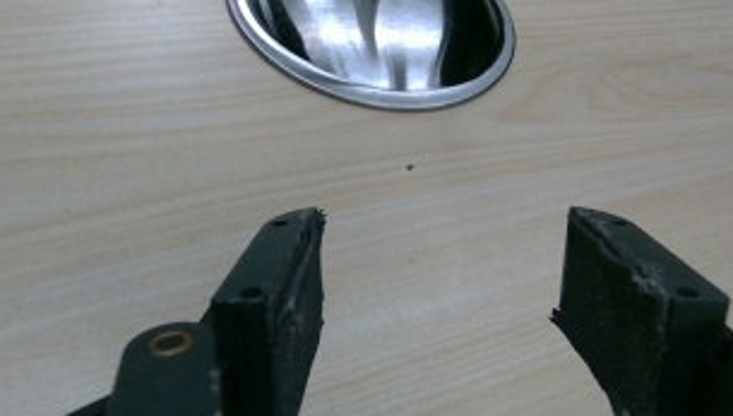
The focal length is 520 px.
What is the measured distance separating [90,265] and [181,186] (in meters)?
0.039

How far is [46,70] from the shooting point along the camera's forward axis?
204 millimetres

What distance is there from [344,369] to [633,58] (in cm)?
24.3

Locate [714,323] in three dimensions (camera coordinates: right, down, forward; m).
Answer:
(0.047, 0.015, 0.067)

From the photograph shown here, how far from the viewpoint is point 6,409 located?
14.3cm

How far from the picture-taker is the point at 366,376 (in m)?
0.166

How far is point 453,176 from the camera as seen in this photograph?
216 millimetres

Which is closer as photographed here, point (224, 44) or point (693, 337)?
point (693, 337)

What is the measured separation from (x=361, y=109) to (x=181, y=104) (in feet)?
0.237

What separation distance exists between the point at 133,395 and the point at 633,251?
73mm

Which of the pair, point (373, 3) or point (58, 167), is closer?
point (58, 167)

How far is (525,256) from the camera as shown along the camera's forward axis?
0.202 metres

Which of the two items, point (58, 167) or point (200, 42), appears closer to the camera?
point (58, 167)

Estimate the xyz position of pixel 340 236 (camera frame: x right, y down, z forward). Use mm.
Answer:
(-9, 10, 191)

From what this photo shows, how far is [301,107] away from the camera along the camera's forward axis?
22.0 cm

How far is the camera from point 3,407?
0.471 ft

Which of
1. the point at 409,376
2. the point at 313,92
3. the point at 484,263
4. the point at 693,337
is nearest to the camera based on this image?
the point at 693,337

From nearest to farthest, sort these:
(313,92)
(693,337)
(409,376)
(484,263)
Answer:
(693,337) < (409,376) < (484,263) < (313,92)

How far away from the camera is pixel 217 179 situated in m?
0.194

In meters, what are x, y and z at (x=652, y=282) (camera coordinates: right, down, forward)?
(0.041, 0.011, 0.072)

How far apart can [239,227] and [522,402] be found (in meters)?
0.114

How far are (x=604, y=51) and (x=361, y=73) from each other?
150 mm

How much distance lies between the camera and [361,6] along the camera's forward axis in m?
0.254
